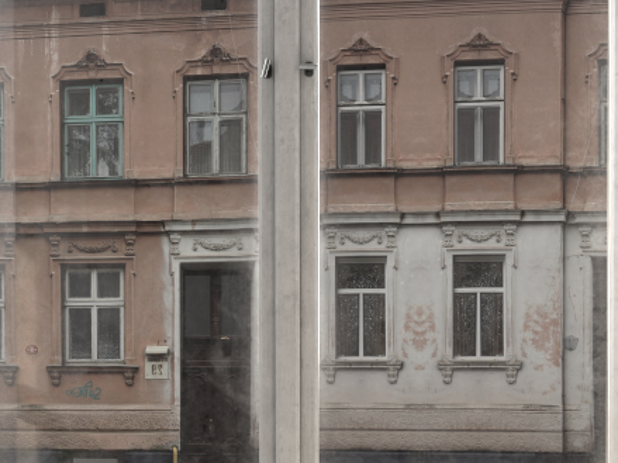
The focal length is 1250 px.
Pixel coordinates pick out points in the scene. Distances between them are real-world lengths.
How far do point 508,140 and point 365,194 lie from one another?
15.2 inches

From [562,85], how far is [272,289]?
0.89 m

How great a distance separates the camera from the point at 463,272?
3287mm

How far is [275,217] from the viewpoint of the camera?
10.8ft

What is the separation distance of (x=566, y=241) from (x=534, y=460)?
1.86 ft

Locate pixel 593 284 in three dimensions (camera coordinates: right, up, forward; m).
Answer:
(0.72, -0.14, 3.27)

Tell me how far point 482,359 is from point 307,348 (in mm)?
448

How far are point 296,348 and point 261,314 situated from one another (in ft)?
0.43

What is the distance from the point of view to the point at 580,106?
3.31 m

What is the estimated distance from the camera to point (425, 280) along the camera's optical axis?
329 cm

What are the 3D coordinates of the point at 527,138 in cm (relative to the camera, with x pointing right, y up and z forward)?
(55, 23, 331)

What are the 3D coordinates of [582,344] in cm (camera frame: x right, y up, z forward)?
(69, -29, 326)

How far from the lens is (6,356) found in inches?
131

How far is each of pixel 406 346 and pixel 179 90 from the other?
90 centimetres

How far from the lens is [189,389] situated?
10.8 ft

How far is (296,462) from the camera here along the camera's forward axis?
3224 mm

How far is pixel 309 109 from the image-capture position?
3.32 meters

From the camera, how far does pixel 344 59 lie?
3.34 meters
